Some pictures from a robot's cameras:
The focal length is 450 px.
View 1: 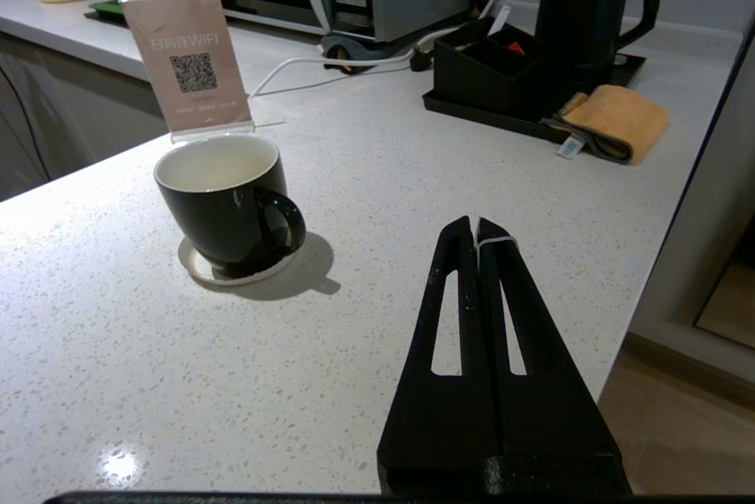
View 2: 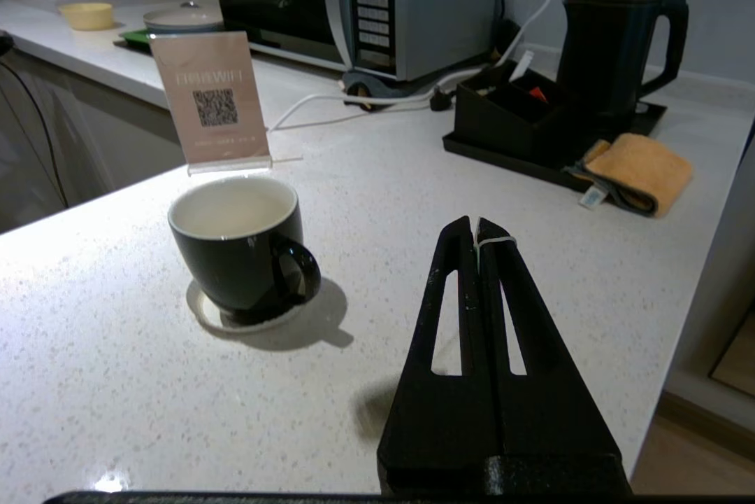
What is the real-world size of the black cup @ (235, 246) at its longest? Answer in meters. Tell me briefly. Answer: Maybe 0.118 metres.
